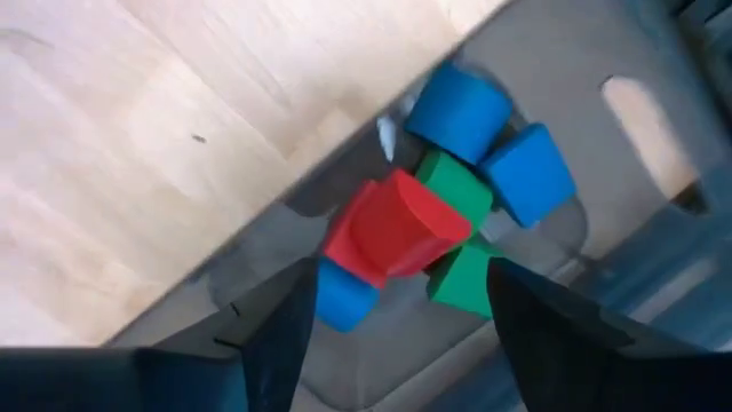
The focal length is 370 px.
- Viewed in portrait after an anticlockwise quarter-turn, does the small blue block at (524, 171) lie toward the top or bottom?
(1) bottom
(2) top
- 2
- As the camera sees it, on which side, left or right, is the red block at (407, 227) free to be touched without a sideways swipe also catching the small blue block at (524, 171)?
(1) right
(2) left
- 2
